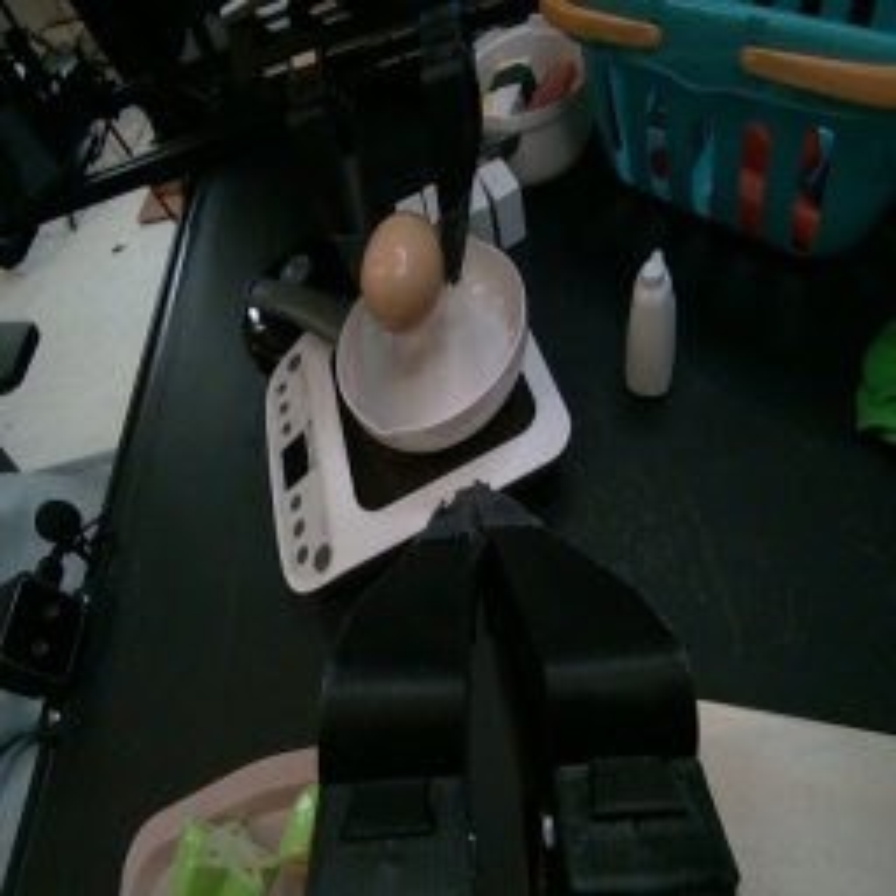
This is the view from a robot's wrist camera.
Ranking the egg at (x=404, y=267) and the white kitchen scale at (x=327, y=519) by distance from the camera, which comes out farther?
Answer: the white kitchen scale
